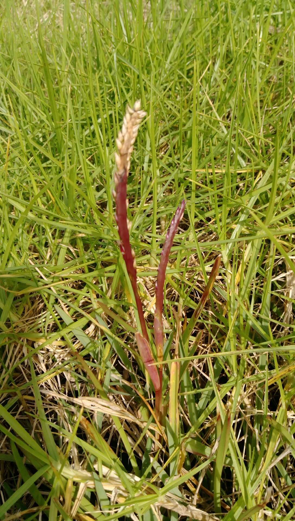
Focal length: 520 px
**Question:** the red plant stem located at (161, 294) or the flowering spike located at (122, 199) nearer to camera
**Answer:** Going with the flowering spike.

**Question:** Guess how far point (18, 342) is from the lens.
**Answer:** About 31.4 centimeters.

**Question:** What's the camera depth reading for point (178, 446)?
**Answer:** Maybe 26.4 centimeters.

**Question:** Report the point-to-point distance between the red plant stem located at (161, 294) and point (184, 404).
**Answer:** Just about 9.0 centimeters.

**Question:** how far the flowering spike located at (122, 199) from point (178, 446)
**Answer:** It comes to 14.1 centimeters.

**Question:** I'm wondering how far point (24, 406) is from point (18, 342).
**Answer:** My estimate is 3.9 centimeters.

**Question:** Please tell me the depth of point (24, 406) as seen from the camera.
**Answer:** Around 29.5 centimeters.

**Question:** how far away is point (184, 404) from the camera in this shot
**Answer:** 29.4 centimeters, roughly.

